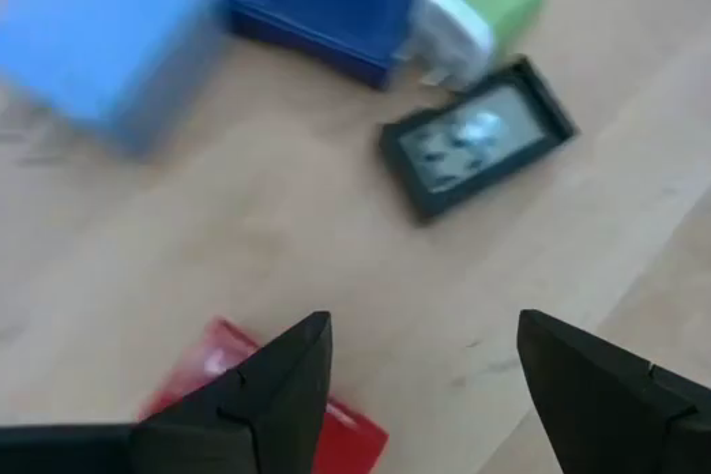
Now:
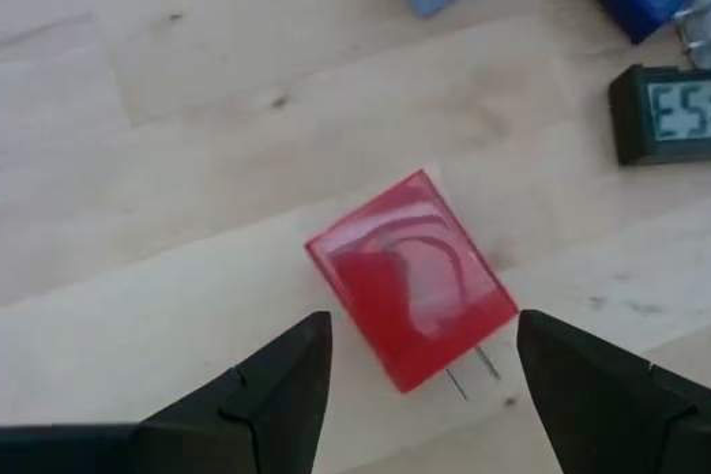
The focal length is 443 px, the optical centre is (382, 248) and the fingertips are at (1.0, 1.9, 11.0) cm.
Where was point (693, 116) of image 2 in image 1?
[467, 148]
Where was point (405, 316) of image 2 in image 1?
out of view
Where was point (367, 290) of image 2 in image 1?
out of view
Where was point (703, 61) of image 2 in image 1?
[455, 87]
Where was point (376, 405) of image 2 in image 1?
out of view
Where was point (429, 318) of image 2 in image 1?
out of view
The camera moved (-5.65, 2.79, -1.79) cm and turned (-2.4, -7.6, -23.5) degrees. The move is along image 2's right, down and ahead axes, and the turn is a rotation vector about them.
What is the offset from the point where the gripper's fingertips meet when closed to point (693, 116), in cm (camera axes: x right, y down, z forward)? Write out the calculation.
In image 1: (467, 148)
Lens distortion: small
Without the rotation = (467, 148) rotated by (2.4, 7.6, 23.5) degrees = (568, 181)
Parallax in x = 568 - 693 = -125 px
Pixels from centre = 568 - 382 = 186 px
Depth = (focal length * move right - pixels from centre * move ahead) / parallax = (443 * (-5.65) - 186 * (-1.79)) / (-125) = (-2502.95 - (-332.94)) / (-125) = -2170.01 / (-125) = 17.4 cm
Right of the camera ≈ 12.4 cm
Down from the camera ≈ -5.3 cm
From the fingertips = (right, down, depth) - fingertips = (12.4, -5.3, 17.4) - (1.0, 1.9, 11.0) = (11.4, -7.2, 6.4) cm
Between the fingers? no
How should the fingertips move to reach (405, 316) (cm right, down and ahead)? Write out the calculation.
In image 1: out of view, so can't triangulate
Estimated depth ≈ 13.3 cm
Right of the camera = (x - centre x) * depth / focal length = (405 - 382) * 13.3 / 443 = 0.7 cm
Down from the camera = (y - centre y) * depth / focal length = (316 - 248) * 13.3 / 443 = 2.0 cm
From the fingertips = (right, down, depth) - fingertips = (0.7, 2.0, 13.3) - (1.0, 1.9, 11.0) = (-0.3, 0.1, 2.3) cm
Between the fingers? no
